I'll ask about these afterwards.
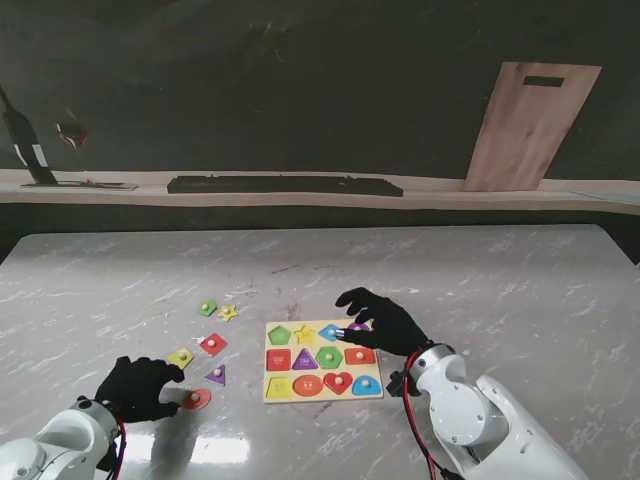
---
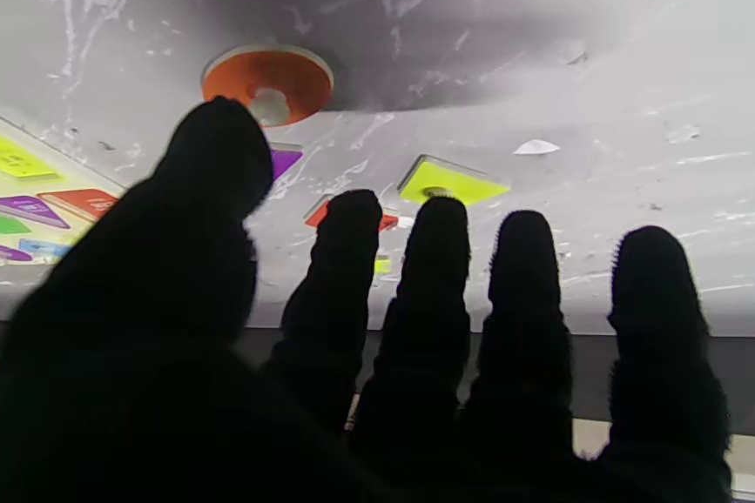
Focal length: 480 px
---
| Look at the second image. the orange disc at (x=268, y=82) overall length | 48 mm |
